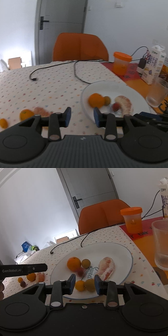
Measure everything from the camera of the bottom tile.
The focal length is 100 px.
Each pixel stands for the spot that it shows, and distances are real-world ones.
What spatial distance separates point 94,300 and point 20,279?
31.9cm

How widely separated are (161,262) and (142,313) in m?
0.190

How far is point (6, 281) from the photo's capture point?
0.391m

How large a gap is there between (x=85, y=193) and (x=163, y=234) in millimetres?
1676

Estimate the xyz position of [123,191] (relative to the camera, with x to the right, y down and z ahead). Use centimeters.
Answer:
(59.6, -91.0, 115.3)

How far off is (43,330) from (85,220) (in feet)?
2.462

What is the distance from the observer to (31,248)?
185.3 centimetres

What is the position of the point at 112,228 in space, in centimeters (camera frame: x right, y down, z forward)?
(15.9, -12.9, 50.5)

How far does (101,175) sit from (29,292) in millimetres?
1902

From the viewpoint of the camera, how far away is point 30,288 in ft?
0.243

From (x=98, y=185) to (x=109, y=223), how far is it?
1136 mm

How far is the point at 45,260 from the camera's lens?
1.446 feet

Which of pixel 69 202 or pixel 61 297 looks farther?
pixel 69 202

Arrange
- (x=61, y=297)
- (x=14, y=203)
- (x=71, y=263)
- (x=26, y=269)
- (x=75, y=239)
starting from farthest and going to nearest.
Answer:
(x=14, y=203)
(x=75, y=239)
(x=71, y=263)
(x=26, y=269)
(x=61, y=297)

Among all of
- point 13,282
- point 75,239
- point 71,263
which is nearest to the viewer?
point 71,263

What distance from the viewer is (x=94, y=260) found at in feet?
0.933

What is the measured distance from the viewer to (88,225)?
730mm

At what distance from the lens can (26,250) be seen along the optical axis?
1.764 m

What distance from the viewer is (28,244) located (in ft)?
6.195

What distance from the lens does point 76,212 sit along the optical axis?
5.365 feet

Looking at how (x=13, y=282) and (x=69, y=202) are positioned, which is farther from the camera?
(x=69, y=202)

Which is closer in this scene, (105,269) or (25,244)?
(105,269)

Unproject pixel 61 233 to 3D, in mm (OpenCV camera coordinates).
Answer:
(-440, -353, 1834)
